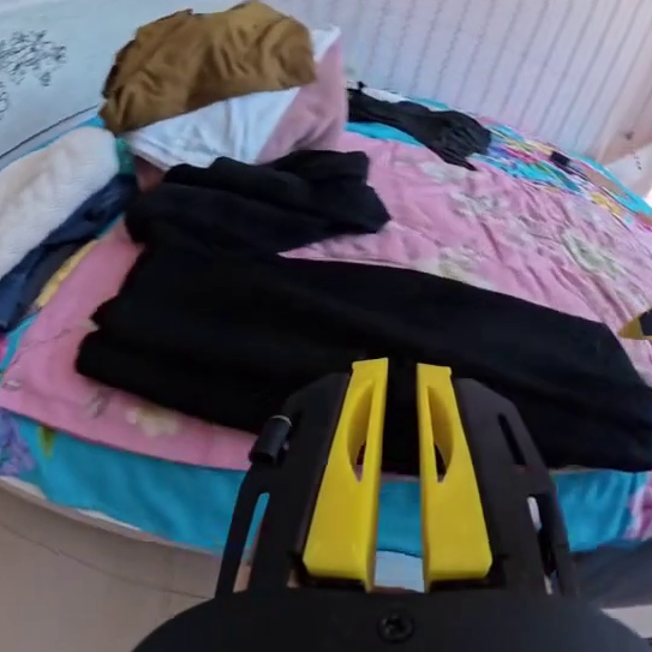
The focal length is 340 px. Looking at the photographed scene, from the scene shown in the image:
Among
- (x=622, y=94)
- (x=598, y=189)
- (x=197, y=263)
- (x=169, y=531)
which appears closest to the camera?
(x=169, y=531)

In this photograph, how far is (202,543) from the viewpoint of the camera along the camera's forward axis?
25.9cm

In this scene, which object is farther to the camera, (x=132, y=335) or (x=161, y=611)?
(x=161, y=611)

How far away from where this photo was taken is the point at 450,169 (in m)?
0.74

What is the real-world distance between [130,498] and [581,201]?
1257mm

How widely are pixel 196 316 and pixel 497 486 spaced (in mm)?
277

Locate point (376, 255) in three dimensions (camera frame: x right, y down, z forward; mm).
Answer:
(61, -89, 416)

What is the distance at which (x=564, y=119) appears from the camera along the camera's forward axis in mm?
1597

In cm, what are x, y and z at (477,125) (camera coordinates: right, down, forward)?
(53.1, -78.9, 109.0)

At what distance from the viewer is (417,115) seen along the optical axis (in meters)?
1.10

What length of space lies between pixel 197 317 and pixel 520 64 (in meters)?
2.30

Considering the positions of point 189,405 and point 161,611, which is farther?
point 161,611

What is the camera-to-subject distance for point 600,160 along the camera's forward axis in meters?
1.67

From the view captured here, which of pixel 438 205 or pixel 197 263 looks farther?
pixel 438 205

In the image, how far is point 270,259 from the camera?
13.80 inches

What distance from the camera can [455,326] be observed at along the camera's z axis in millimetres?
305

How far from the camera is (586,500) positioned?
254 millimetres

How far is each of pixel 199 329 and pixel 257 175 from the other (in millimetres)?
234

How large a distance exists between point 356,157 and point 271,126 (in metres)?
0.16

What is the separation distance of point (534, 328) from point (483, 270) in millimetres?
144

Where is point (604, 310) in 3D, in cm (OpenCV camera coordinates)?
(44.9, -3.7, 42.8)

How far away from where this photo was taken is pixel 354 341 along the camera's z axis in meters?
0.29

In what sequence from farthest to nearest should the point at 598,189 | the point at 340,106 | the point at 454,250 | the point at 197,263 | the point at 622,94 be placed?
the point at 622,94
the point at 598,189
the point at 340,106
the point at 454,250
the point at 197,263
